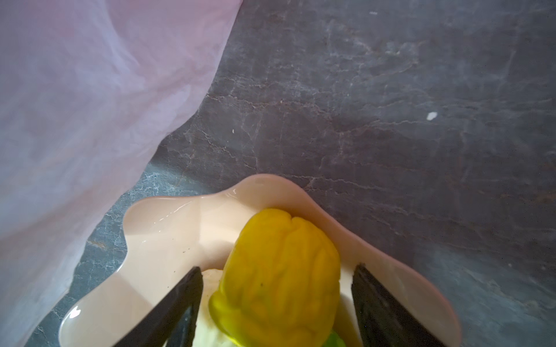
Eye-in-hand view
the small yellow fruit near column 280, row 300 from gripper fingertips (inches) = 0.5
